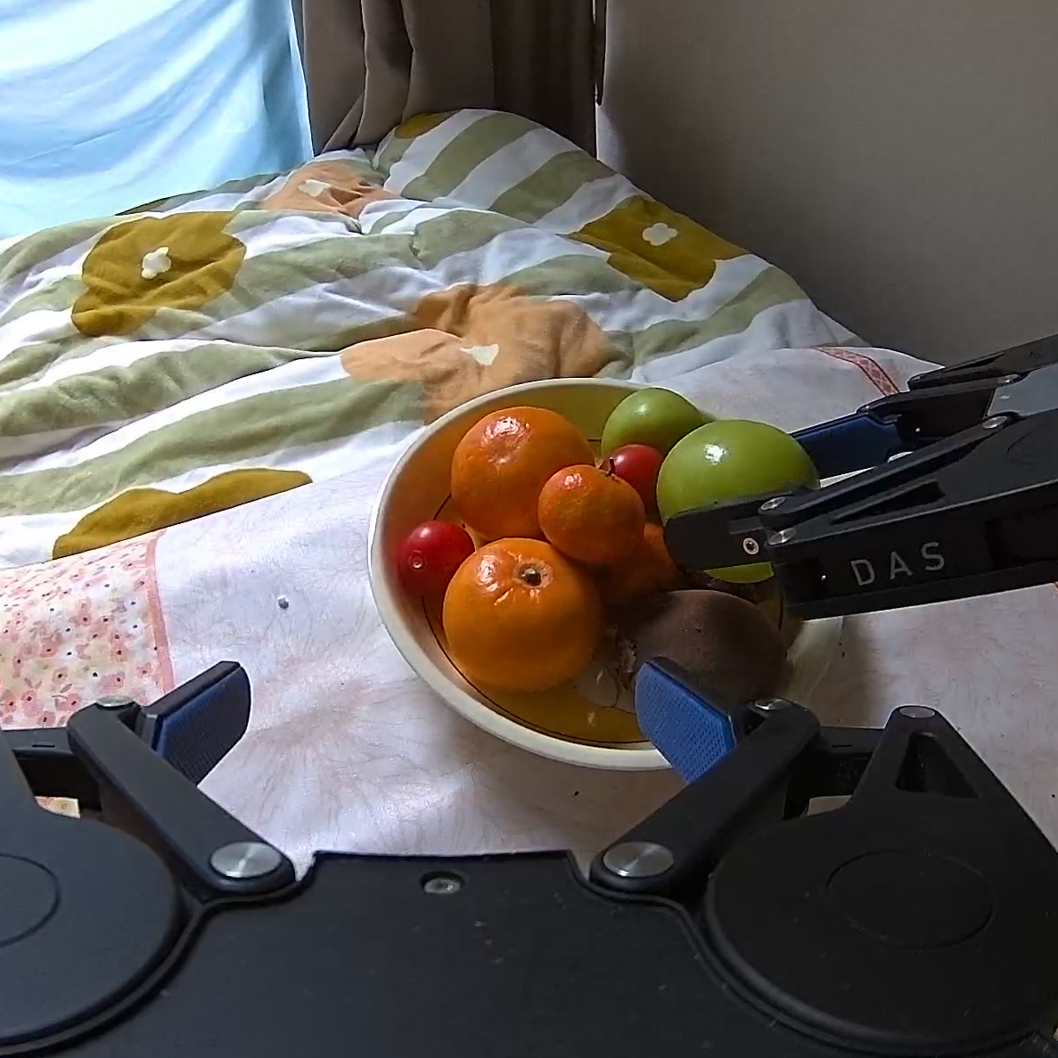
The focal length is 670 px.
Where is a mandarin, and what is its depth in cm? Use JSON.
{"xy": [520, 609], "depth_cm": 22.1}
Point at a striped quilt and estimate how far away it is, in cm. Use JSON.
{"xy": [59, 391], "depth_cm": 65.5}
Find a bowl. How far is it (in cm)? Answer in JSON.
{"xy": [415, 488], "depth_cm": 28.9}
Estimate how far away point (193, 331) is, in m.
0.73
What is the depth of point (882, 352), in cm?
39.3
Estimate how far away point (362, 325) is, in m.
0.73
